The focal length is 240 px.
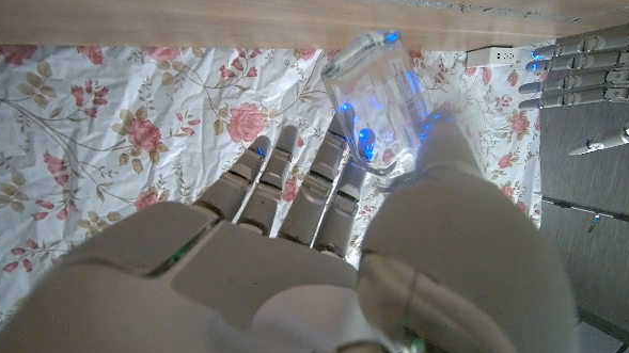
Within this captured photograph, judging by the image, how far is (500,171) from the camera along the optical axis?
0.881 m

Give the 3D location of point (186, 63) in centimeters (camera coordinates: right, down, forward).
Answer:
(-24.8, -20.2, 46.5)

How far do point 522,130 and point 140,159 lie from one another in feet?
3.822

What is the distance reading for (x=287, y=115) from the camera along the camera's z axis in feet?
1.854

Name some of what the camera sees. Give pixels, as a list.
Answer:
- shaker (378, 99)

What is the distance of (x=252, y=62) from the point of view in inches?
19.93

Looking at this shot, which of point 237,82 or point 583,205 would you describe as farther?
point 583,205

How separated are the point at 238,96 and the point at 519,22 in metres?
0.587

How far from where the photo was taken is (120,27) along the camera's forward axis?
1.104 ft

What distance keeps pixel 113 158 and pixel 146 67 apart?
17.0cm

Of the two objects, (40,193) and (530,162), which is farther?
(530,162)

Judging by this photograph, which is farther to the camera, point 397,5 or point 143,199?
point 143,199

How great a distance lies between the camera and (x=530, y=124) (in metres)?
0.866

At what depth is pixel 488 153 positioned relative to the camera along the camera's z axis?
2.829ft

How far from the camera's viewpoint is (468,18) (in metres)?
0.431

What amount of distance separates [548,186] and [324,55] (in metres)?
1.872

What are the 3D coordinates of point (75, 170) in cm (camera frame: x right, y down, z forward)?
(-43.8, -1.0, 43.5)

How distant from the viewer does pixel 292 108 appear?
564 mm
